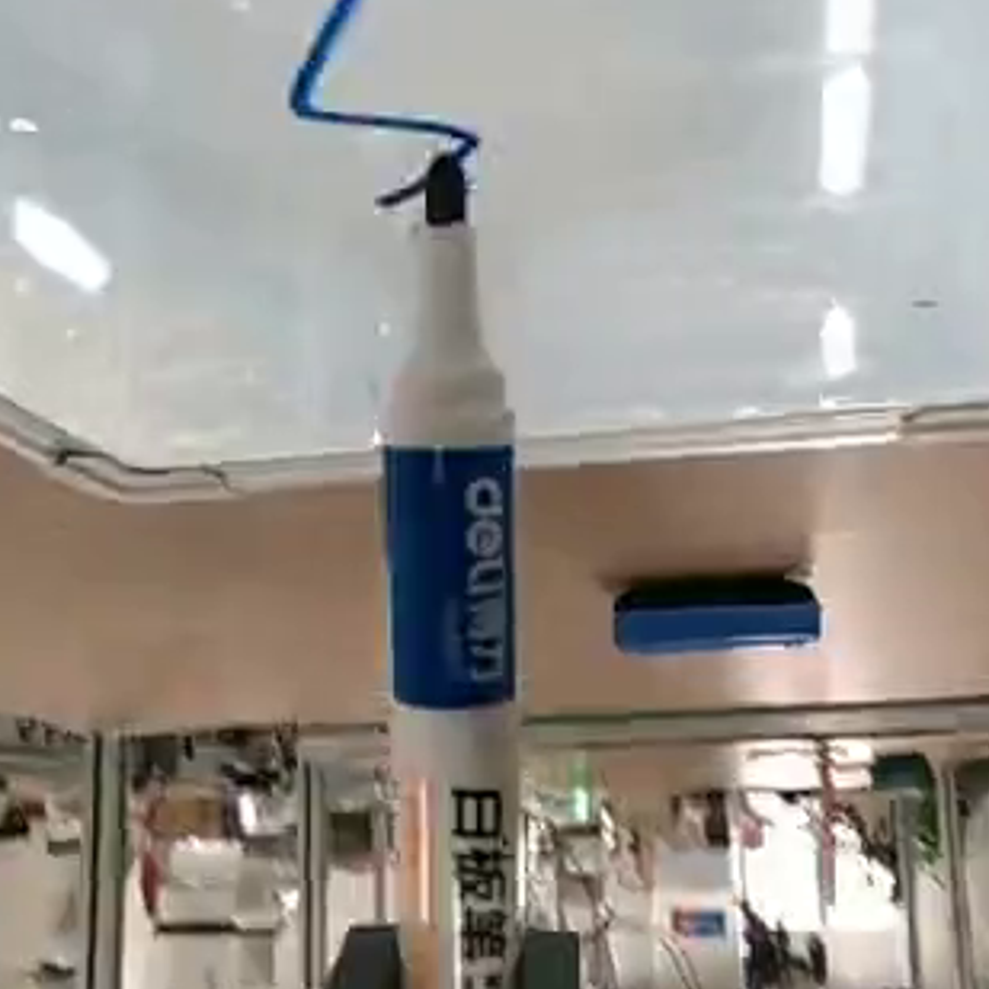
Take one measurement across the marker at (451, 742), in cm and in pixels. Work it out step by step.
Physical size ≈ 1.3 cm
Endpoints: (392, 743), (517, 741)
Apparent size = √((517 - 392)² + (743 - 741)²) = 125 px
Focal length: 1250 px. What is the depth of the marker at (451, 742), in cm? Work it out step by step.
Depth = focal length · physical size / apparent size = 1250 · 1.3 / 125 = 13.0 cm
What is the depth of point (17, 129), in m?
0.204
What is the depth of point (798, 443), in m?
0.372
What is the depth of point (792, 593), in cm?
64.9
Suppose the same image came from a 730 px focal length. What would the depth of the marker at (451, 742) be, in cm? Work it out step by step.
Depth = focal length · physical size / apparent size = 730 · 1.3 / 125 = 7.6 cm
